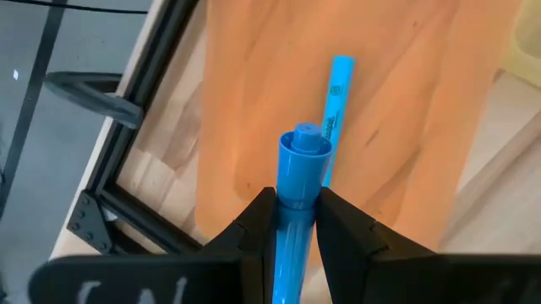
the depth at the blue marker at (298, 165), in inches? I'd say 3.4 in.
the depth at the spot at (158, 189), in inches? Maybe 12.0 in.
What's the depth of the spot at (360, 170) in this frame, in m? I'd say 0.258 m.
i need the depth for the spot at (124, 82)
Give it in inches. Roughly 10.8 in from the viewpoint.
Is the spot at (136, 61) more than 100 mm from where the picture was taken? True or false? true
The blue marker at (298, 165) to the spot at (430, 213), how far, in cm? They're about 22.4 cm apart.
